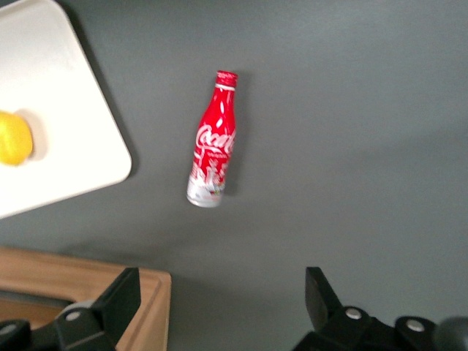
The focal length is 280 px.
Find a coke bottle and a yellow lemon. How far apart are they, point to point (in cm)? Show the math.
Coke bottle: at (212, 142), depth ≈ 37.3 cm
Yellow lemon: at (13, 138), depth ≈ 40.1 cm
Offset across the image ≈ 28.9 cm
Depth offset = 40.1 − 37.3 = 2.8 cm
Straight-line distance = √(offset across the image² + depth offset²) = √(28.9² + 2.8²) = 29.0 cm
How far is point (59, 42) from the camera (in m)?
0.39
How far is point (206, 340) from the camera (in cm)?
55.5
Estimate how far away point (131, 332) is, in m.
0.38
